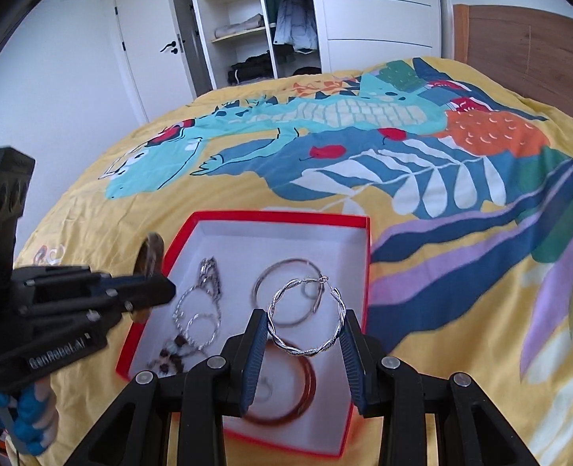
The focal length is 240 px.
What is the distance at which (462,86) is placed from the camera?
1.528 ft

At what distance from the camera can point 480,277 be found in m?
0.177

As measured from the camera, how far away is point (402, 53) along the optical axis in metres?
1.027

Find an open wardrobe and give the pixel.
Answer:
[258,35]

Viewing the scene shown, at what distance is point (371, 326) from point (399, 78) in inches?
34.49

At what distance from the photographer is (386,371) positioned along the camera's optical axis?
66 mm

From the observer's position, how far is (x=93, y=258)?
13.08 inches

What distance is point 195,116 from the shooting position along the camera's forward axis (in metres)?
0.777

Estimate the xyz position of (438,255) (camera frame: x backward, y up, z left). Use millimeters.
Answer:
(-207, -19, -149)

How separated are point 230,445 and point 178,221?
0.971 ft

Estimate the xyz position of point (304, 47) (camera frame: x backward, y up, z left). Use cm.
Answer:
(-112.2, 108.3, -7.9)

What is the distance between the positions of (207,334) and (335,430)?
0.469ft

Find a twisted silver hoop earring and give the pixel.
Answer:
[310, 350]

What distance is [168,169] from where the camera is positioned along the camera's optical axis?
1.612 ft

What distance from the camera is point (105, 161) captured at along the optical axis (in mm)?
766

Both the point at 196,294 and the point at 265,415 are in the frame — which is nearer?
the point at 265,415

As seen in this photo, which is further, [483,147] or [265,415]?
[483,147]

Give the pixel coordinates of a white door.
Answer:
(147, 55)

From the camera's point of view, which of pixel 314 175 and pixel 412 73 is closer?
pixel 314 175

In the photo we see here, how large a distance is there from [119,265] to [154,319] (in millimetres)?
149
